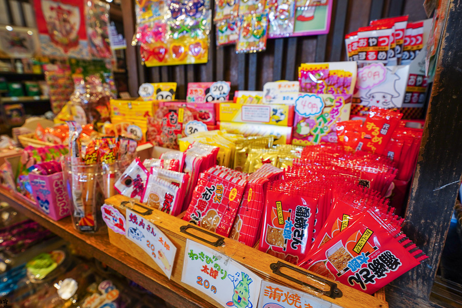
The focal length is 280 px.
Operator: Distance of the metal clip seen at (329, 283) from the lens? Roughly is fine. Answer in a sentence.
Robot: The depth is 268 mm.
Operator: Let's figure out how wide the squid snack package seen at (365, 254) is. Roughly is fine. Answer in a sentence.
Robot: My estimate is 80 mm.
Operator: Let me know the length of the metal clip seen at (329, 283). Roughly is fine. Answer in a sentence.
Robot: It measures roughly 76 mm.
